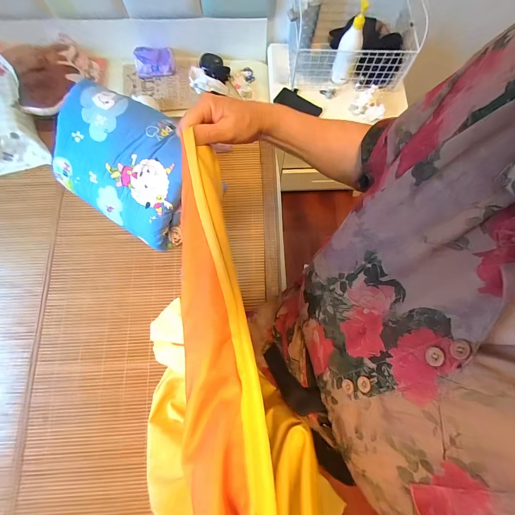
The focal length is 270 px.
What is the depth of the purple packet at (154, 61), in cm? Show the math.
Edges: (135, 62), (174, 62)
True size ≈ 14.7 cm
Apparent size = 174 − 135 = 39 px
Depth = focal length × true size / apparent size = 270 × 14.7 / 39 = 101.8 cm
